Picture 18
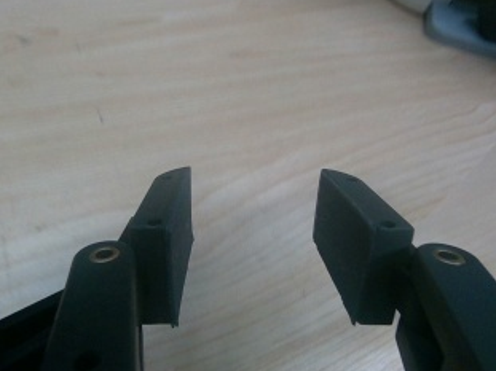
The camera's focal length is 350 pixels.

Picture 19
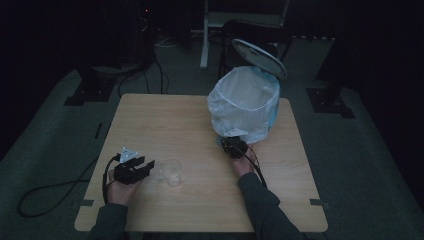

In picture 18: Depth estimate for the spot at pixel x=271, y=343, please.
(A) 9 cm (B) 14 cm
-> B
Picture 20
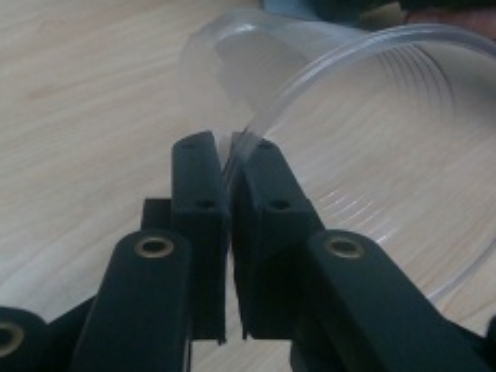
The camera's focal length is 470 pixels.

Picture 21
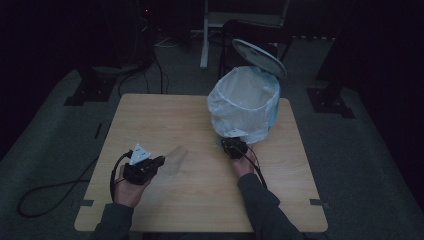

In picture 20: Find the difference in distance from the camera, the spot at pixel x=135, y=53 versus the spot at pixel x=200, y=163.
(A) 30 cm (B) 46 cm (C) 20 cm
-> C
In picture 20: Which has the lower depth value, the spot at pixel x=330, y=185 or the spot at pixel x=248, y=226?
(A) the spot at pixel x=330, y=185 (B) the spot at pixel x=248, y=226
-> B
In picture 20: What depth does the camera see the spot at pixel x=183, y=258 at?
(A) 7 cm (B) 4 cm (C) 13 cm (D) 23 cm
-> A
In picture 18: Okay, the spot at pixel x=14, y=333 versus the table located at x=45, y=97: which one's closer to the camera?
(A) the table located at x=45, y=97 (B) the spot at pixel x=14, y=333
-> B
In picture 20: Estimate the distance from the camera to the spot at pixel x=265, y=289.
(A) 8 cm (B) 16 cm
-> A
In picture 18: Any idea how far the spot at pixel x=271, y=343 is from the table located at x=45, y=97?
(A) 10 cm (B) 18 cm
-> B
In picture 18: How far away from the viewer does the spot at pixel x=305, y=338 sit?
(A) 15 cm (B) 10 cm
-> A
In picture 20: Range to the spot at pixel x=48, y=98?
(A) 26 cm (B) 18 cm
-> A
